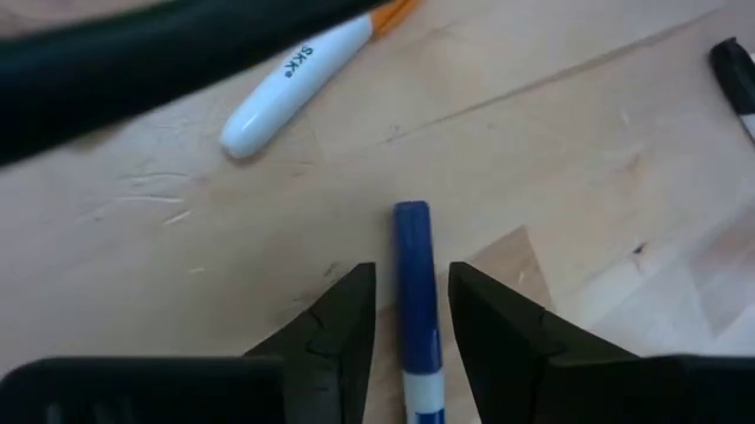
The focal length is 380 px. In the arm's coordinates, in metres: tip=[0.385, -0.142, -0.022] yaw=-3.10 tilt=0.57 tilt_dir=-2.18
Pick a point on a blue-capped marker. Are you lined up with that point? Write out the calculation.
Blue-capped marker: pixel (413, 265)
Where the gripper would land: (415, 282)
Offset right in the picture ~ -0.008 m
Offset up in the picture ~ 0.005 m
Picture right, in the arm's axes = (cos(yaw), sin(yaw)) = (cos(-3.10), sin(-3.10)) = (-0.999, -0.042)
Picture up, in the arm's axes = (-sin(yaw), cos(yaw)) = (0.042, -0.999)
Move = offset right * picture right + offset up * picture up = -0.008 * (-0.999, -0.042) + 0.005 * (0.042, -0.999) = (0.008, -0.005) m
Goal = tip + move = (0.385, -0.142) + (0.008, -0.005) = (0.393, -0.147) m
Length of the move = sqrt(0.008**2 + (-0.005)**2) = 0.009 m
Lined up (within 0.02 m)? 0.009 < 0.02, so yes
